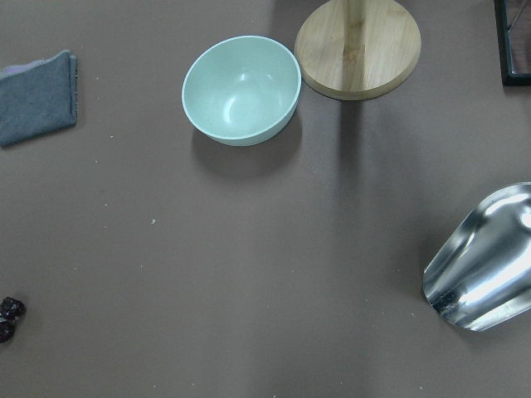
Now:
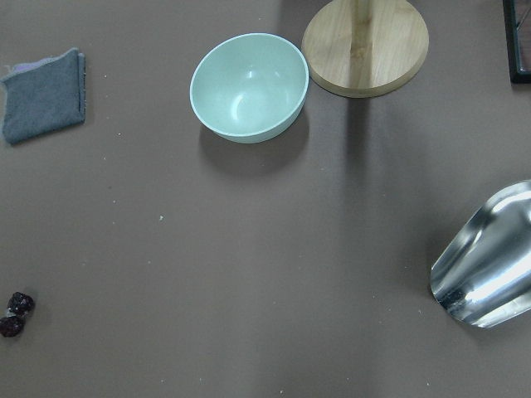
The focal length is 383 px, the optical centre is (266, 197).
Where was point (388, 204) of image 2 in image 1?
[381, 207]
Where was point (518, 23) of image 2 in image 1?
[509, 26]
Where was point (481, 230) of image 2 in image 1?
[474, 233]
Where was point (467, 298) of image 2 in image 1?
[461, 301]
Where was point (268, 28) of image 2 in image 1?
[261, 30]
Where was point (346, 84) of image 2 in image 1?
[339, 87]
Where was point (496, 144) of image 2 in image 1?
[488, 147]
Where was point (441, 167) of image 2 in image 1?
[434, 170]
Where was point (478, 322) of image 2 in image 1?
[471, 326]
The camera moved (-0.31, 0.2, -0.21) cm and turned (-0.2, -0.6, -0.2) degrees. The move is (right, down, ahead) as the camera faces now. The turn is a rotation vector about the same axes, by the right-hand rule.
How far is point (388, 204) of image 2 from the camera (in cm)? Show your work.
In image 1: (381, 207)
Lens distortion: small
With the camera's turn undone = (381, 207) rotated by (0.2, 0.6, 0.2) degrees = (385, 206)
Disparity in x = 385 - 388 = -3 px, too small to triangulate
Depth ≈ 40.2 cm
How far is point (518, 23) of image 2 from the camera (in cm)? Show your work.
In image 1: (509, 26)
Lens distortion: small
With the camera's turn undone = (509, 26) rotated by (0.2, 0.6, 0.2) degrees = (516, 24)
Disparity in x = 516 - 518 = -2 px, too small to triangulate
Depth ≈ 42.5 cm
